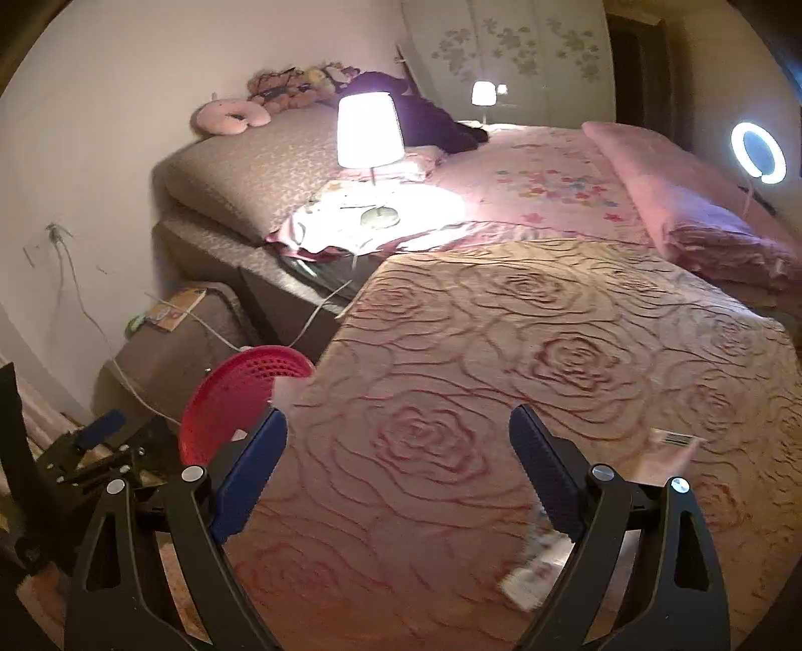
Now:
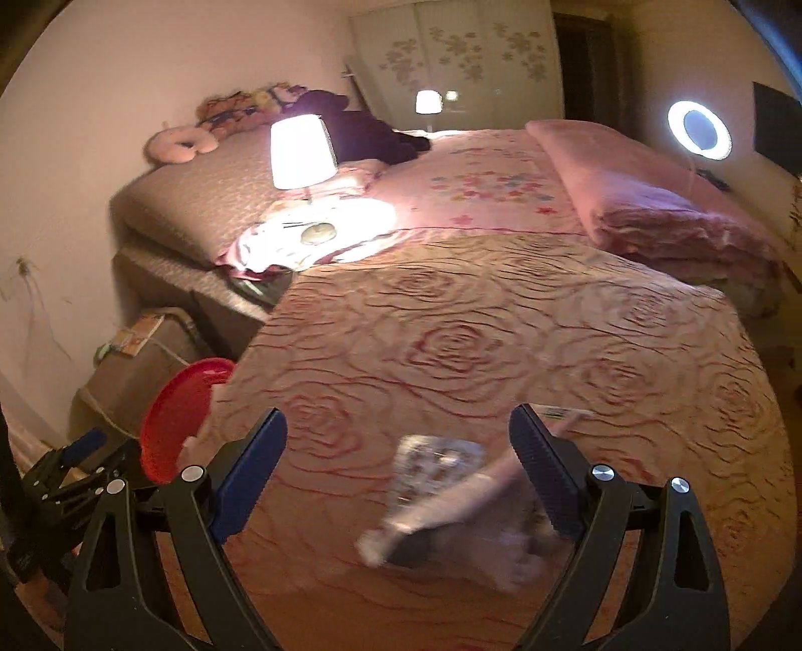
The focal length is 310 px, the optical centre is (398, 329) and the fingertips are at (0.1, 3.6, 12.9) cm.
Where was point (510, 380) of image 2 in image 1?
[630, 402]
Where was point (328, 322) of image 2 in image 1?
[432, 320]
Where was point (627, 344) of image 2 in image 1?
[718, 372]
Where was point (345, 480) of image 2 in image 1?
[471, 510]
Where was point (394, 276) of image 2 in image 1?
[499, 274]
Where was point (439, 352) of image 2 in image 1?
[563, 366]
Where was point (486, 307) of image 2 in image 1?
[600, 321]
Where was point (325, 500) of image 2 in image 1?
[448, 532]
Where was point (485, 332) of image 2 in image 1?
[603, 348]
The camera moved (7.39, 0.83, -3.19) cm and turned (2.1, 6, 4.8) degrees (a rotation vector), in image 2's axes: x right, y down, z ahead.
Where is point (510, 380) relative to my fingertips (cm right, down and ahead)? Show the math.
Match in image 1: (630, 402)
Lens distortion: too large to triangulate
Depth ≈ 23.0 cm
Right of the camera ≈ 8.8 cm
Down from the camera ≈ 4.0 cm
Offset = (right, down, depth) − fingertips = (8.8, 4.0, 23.0) − (0.1, 3.6, 12.9) = (8.7, 0.4, 10.1) cm
Would the fingertips close on that exact spot? no
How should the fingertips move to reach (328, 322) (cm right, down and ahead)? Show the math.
Match in image 1: (432, 320)
Lens distortion: small
Without the rotation = (432, 320) rotated by (-2.1, -6, -4.8) degrees = (399, 330)
Disparity in x = 399 − 328 = 71 px
Pixels from centre = 399 − 398 = 1 px
Depth = (focal length × move right − pixels from centre × move ahead) ÷ disparity = (310 × 7.39 − 1 × (-3.19)) ÷ 71 = (2290.9 − (-3.19)) ÷ 71 = 2294.09 ÷ 71 = 32.3 cm
Right of the camera ≈ -7.5 cm
Down from the camera ≈ -0.8 cm
Offset = (right, down, depth) − fingertips = (-7.5, -0.8, 32.3) − (0.1, 3.6, 12.9) = (-7.6, -4.4, 19.4) cm
Would the fingertips close on that exact spot? no
